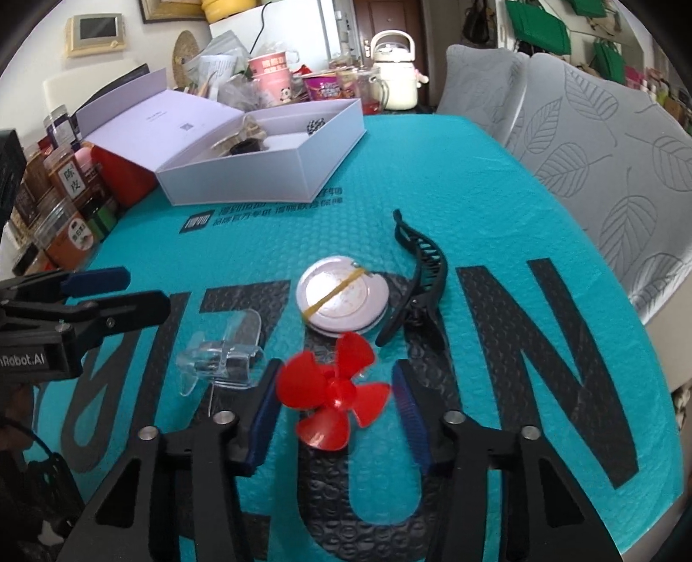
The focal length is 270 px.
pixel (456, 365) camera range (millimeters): 130
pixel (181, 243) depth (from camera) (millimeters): 240
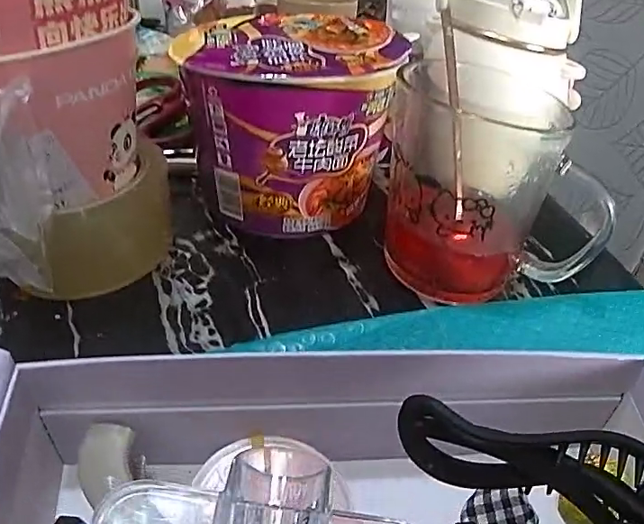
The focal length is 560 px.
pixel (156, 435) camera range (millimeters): 169
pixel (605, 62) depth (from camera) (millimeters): 551
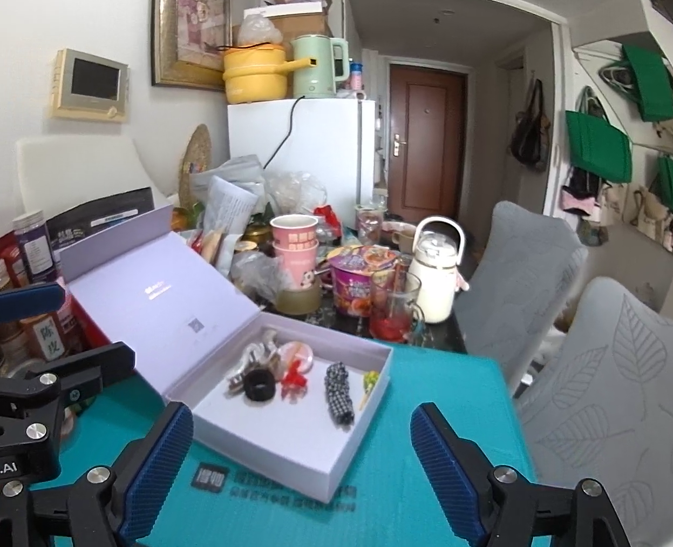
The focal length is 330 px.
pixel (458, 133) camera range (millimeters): 3546
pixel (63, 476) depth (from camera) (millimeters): 249
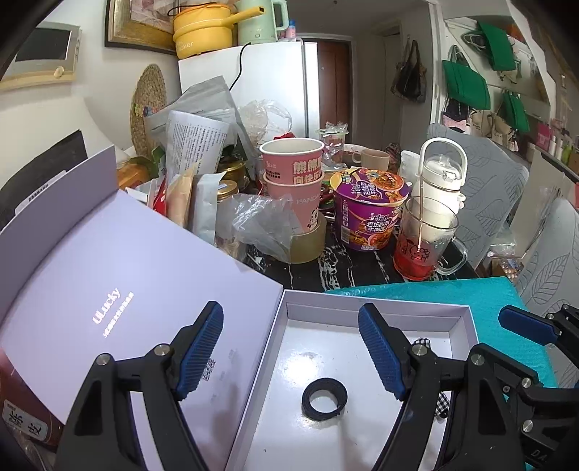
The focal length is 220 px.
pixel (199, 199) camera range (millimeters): 248
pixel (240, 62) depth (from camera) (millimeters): 559
